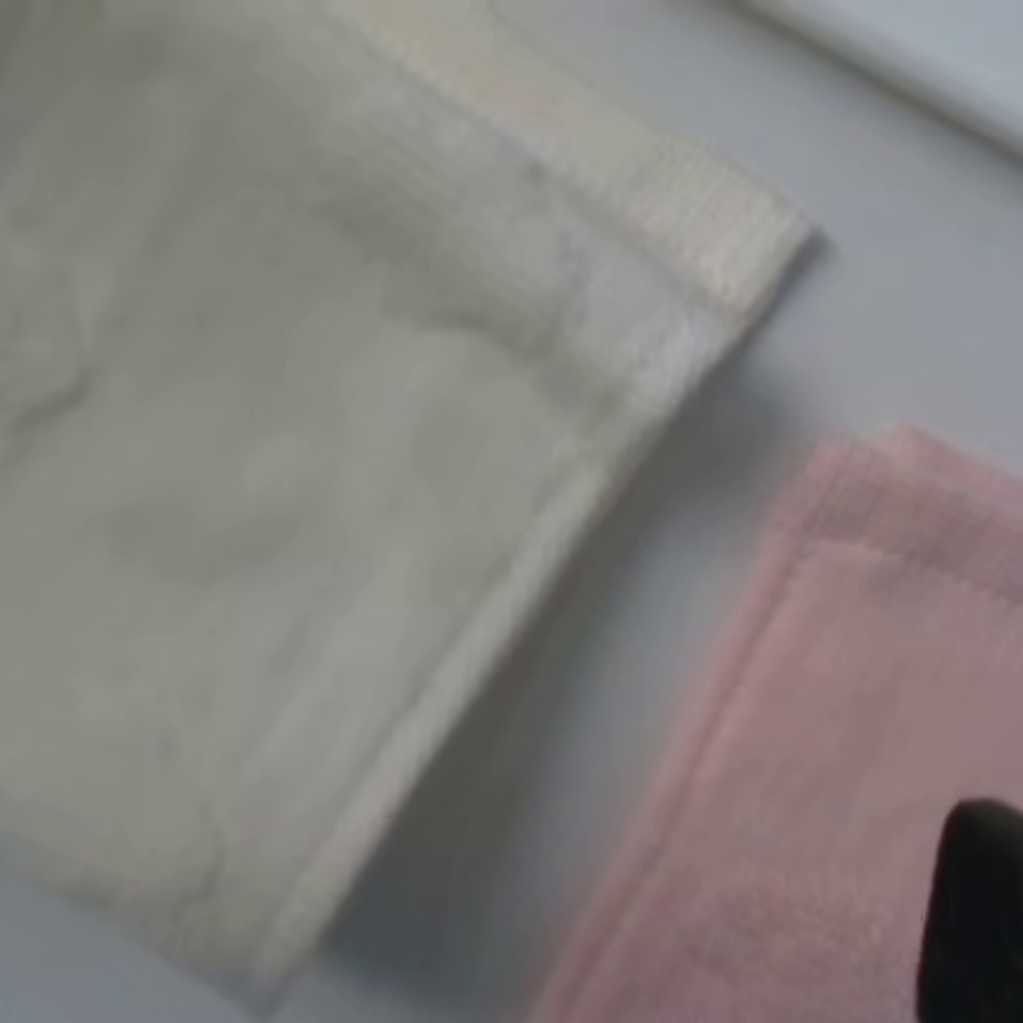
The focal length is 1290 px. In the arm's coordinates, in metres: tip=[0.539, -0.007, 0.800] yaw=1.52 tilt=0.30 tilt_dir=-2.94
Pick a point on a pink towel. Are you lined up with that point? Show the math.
Pink towel: pixel (881, 691)
Going straight down, the gripper lands at: (418, 682)
Offset right in the picture ≈ 0.064 m
Offset up in the picture ≈ 0.000 m
Picture right, in the arm's axes = (cos(yaw), sin(yaw)) = (cos(1.52), sin(1.52)) = (0.051, 0.999)
Picture up, in the arm's axes = (-sin(yaw), cos(yaw)) = (-0.999, 0.051)
Move = offset right * picture right + offset up * picture up = 0.064 * (0.051, 0.999) + 0.000 * (-0.999, 0.051) = (0.003, 0.064) m
Goal = tip + move = (0.539, -0.007) + (0.003, 0.064) = (0.542, 0.057) m
Length of the move = sqrt(0.003^2 + 0.064^2) = 0.064 m
Lined up (within 0.02 m)? 0.064 >= 0.02, so no
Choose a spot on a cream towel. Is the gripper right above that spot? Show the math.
Cream towel: pixel (229, 393)
Going straight down, the gripper lands at: (418, 682)
Offset right in the picture ≈ -0.027 m
Offset up in the picture ≈ 0.041 m
Picture right, in the arm's axes = (cos(yaw), sin(yaw)) = (cos(1.52), sin(1.52)) = (0.051, 0.999)
Picture up, in the arm's axes = (-sin(yaw), cos(yaw)) = (-0.999, 0.051)
Move = offset right * picture right + offset up * picture up = -0.027 * (0.051, 0.999) + 0.041 * (-0.999, 0.051) = (-0.042, -0.025) m
Goal = tip + move = (0.539, -0.007) + (-0.042, -0.025) = (0.497, -0.032) m
Length of the move = sqrt((-0.042)^2 + (-0.025)^2) = 0.049 m
Lined up (within 0.02 m)? 0.049 >= 0.02, so no
